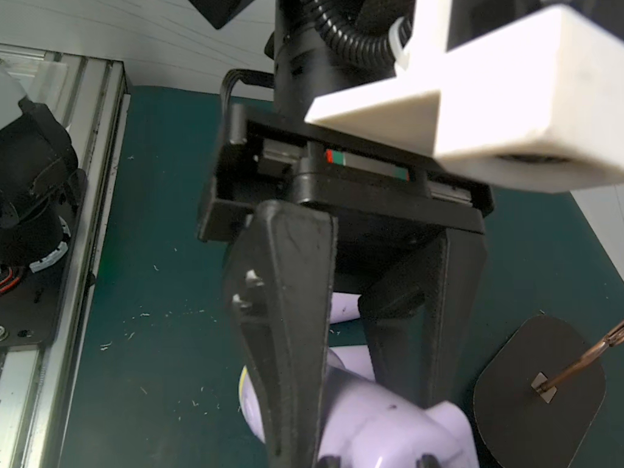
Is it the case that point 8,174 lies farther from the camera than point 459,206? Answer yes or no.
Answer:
Yes
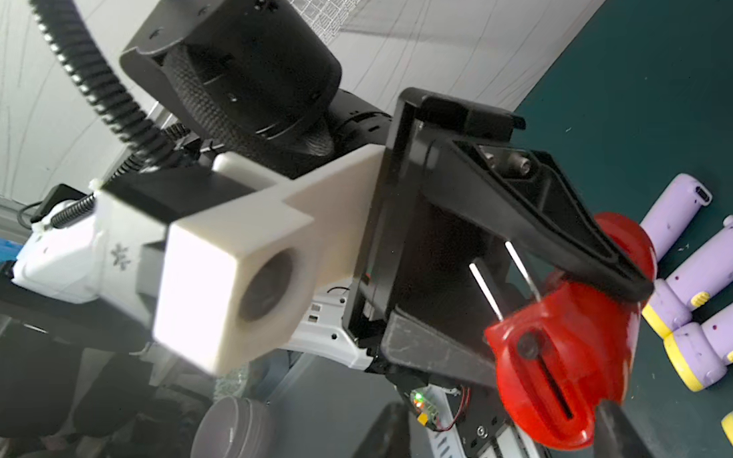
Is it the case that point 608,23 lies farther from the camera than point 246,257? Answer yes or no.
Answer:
Yes
